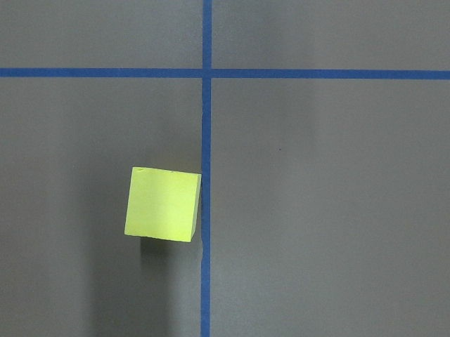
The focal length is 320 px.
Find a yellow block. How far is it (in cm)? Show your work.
Pixel: (162, 204)
Endpoints: (158, 239), (167, 170)
Size in the image = √((167 − 158)² + (239 − 170)²) = 70 px
Physical size ≈ 6.3 cm
Distance from the camera = focal length × physical size / size in the image = 320 × 6.3 / 70 = 28.8 cm
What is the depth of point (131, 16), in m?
0.356
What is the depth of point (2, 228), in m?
0.353
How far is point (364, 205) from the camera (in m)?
0.359
